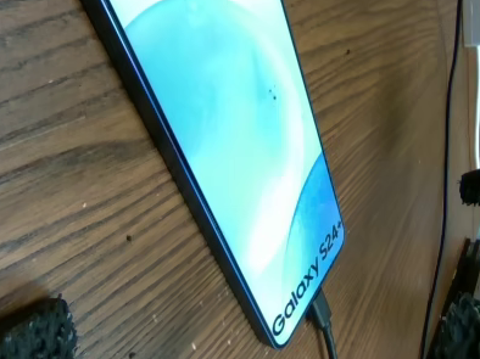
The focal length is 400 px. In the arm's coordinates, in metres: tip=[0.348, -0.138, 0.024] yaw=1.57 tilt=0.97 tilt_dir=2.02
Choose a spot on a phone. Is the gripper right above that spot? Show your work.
Phone: pixel (187, 17)
Going straight down, the gripper lands at: (153, 285)
Error right in the image ≈ 0.006 m
Error up in the image ≈ 0.079 m
Image right, in the arm's axes = (cos(yaw), sin(yaw)) = (cos(1.57), sin(1.57)) = (0.001, 1.000)
Image up, in the arm's axes = (-sin(yaw), cos(yaw)) = (-1.000, 0.001)
Move = error right · image right + error up · image up = 0.006 · (0.001, 1.000) + 0.079 · (-1.000, 0.001) = (-0.079, 0.006) m
New position = tip + move = (0.348, -0.138) + (-0.079, 0.006) = (0.269, -0.132) m
Length of the move = √((-0.079)² + 0.006²) = 0.079 m
Lined up (within 0.02 m)? 0.079 ≥ 0.02, so no
